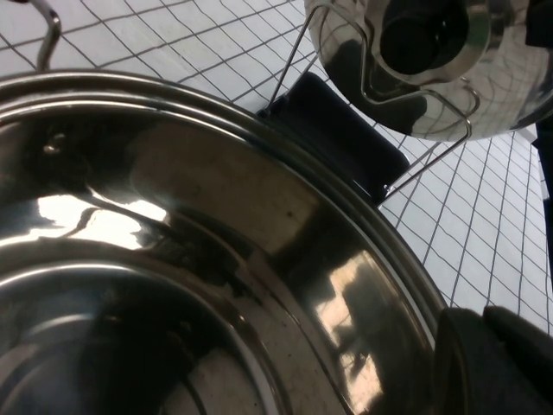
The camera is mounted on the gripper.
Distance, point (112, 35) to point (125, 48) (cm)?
2.0 centimeters
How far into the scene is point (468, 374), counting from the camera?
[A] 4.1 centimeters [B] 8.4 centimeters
B
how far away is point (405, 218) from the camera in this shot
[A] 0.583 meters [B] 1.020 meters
A
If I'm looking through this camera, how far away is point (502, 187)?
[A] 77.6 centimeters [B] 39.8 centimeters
A
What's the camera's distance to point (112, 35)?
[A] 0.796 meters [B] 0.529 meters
B
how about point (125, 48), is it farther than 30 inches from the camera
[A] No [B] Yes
A
